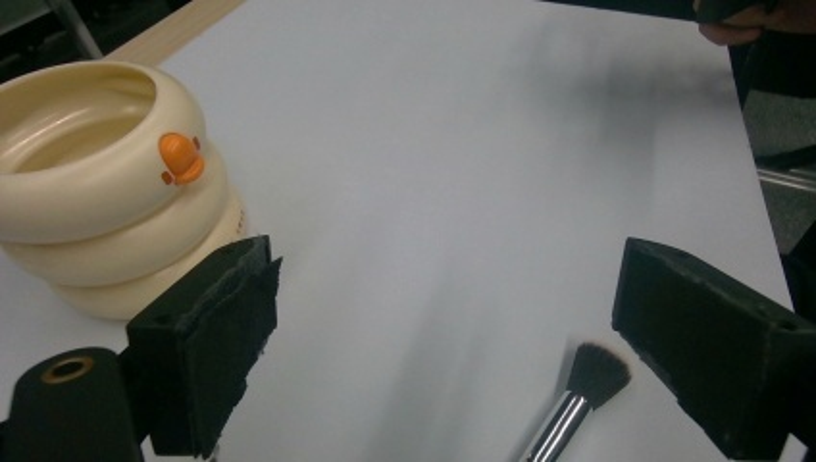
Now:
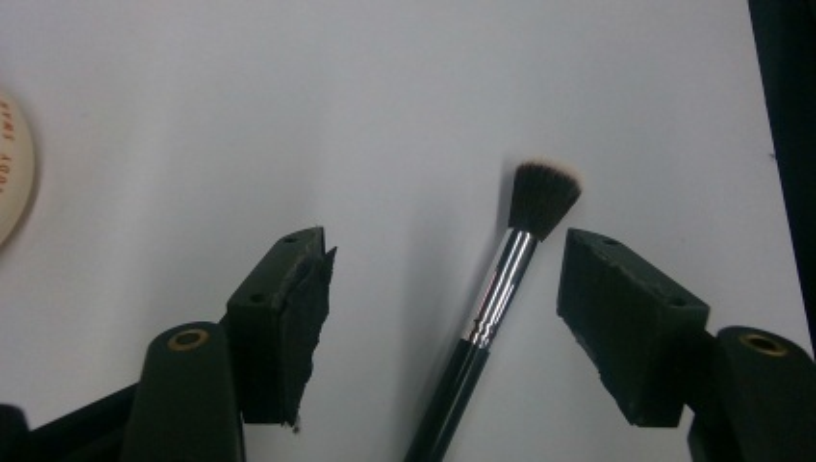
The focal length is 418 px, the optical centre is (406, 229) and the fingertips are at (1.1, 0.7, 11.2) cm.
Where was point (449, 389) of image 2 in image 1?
out of view
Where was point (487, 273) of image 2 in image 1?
[543, 423]
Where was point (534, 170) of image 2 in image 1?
[592, 349]
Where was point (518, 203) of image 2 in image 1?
[577, 372]
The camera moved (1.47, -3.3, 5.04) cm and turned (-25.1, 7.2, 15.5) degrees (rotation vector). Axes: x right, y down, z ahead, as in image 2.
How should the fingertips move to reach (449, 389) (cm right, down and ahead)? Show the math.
Match in image 1: out of view, so can't triangulate
Depth ≈ 14.5 cm
Right of the camera = (x − centre x) × depth ÷ focal length = (449 − 406) × 14.5 ÷ 418 = 1.5 cm
Down from the camera = (y − centre y) × depth ÷ focal length = (389 − 229) × 14.5 ÷ 418 = 5.6 cm
Offset = (right, down, depth) − fingertips = (1.5, 5.6, 14.5) − (1.1, 0.7, 11.2) = (0.4, 4.9, 3.3) cm
If I closed now, would that point be between the fingertips? no
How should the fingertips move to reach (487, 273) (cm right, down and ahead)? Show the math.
Match in image 1: (543, 423)
Lens distortion: small
With the camera's turn undone = (543, 423) rotated by (25.1, -7.2, -15.5) degrees = (497, 195)
Disparity in y = 195 − 273 = -78 px
Pixels from centre = 195 − 229 = -34 px
Depth = (focal length × move down − pixels from centre × move ahead) ÷ disparity = (418 × (-3.3) − (-34) × 5.04) ÷ (-78) = (-1379.4 − (-171.36)) ÷ (-78) = -1208.04 ÷ (-78) = 15.5 cm
Right of the camera = (x − centre x) × depth ÷ focal length = (487 − 406) × 15.5 ÷ 418 = 3.0 cm
Down from the camera = (y − centre y) × depth ÷ focal length = (273 − 229) × 15.5 ÷ 418 = 1.6 cm
Offset = (right, down, depth) − fingertips = (3.0, 1.6, 15.5) − (1.1, 0.7, 11.2) = (1.9, 0.9, 4.3) cm
If I closed now, would that point be between the fingertips? no
